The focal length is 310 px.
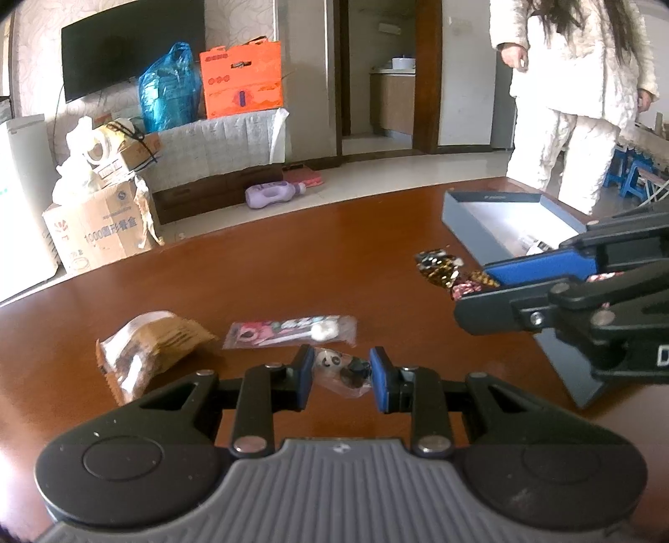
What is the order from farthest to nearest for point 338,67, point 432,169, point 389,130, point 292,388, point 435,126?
point 389,130 → point 435,126 → point 432,169 → point 338,67 → point 292,388

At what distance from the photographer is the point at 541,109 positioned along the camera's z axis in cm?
76.2

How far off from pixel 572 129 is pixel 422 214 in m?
0.913

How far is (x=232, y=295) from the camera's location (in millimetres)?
271

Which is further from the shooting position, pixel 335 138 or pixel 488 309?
pixel 335 138

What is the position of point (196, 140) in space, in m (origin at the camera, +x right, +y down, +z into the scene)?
(-0.720, -0.679, 1.325)

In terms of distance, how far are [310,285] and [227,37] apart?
197.9cm

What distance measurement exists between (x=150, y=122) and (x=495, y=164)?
2.680 metres

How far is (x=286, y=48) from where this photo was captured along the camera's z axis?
156.7 centimetres

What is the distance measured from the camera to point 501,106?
2611mm

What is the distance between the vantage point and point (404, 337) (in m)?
0.227

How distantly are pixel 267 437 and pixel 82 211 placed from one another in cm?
137.2

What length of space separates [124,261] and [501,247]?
42.5 cm

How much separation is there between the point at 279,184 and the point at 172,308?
1442 mm

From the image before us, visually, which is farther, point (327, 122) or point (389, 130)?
point (389, 130)

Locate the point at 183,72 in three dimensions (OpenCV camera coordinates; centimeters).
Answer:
(-78.7, -102.7, 115.4)

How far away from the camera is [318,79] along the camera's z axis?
1.778m

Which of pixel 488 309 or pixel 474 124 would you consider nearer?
pixel 488 309

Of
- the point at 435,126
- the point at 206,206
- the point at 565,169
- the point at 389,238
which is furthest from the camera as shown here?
the point at 435,126

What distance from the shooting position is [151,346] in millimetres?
171

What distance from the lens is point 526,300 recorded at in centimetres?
9.7

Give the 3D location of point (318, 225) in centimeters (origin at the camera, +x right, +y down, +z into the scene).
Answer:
(-2.7, -6.3, 37.9)

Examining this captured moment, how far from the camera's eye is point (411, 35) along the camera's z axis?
9.497ft
